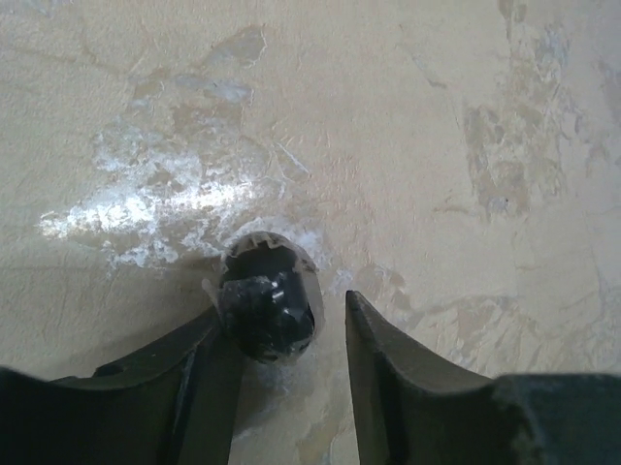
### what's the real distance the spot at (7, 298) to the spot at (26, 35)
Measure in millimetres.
83 millimetres

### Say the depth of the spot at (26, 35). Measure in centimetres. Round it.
12 centimetres

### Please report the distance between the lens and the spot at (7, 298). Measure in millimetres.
111 millimetres

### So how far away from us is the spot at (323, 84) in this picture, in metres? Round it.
0.18 metres

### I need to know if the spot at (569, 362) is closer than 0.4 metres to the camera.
Yes

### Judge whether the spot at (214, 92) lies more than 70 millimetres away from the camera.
Yes

